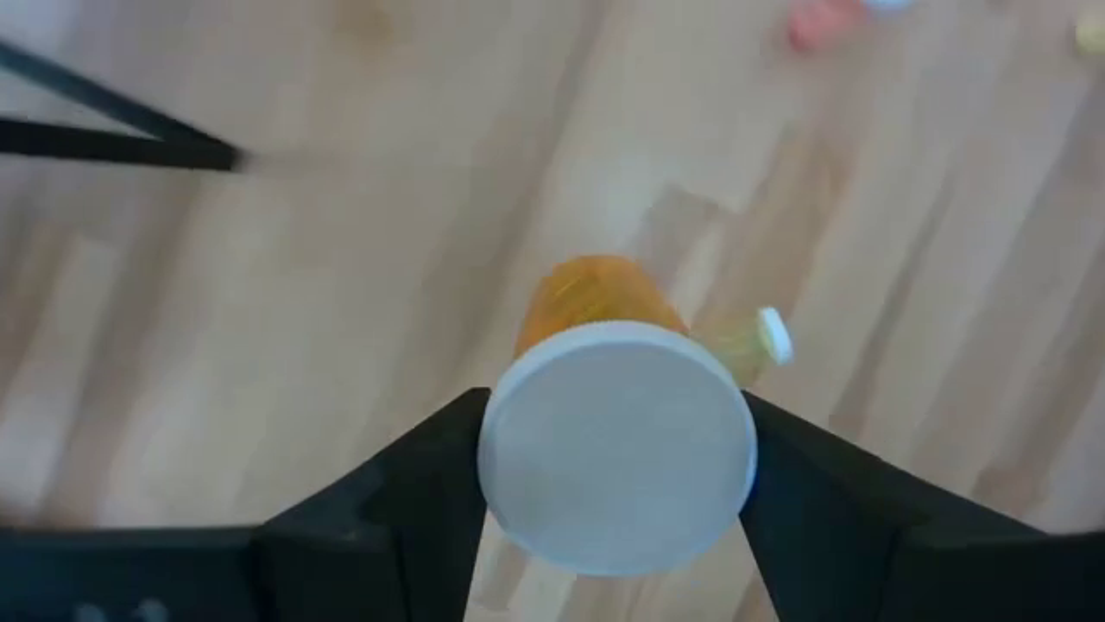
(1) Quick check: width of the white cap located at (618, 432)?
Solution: 4.3 centimetres.
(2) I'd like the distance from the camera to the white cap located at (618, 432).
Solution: 8.5 centimetres.
